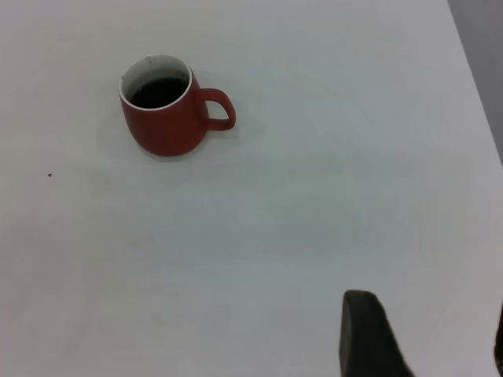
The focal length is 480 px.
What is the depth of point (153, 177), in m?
0.56
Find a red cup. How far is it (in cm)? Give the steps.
Location: (170, 129)
Endpoints: (147, 56), (196, 145)
Size in the image = √((196 − 147)² + (145 − 56)²) = 102 px
Physical size ≈ 11.5 cm
Distance from the camera = focal length × physical size ÷ size in the image = 480 × 11.5 ÷ 102 = 54.1 cm
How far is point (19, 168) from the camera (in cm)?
57.2
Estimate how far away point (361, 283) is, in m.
0.48
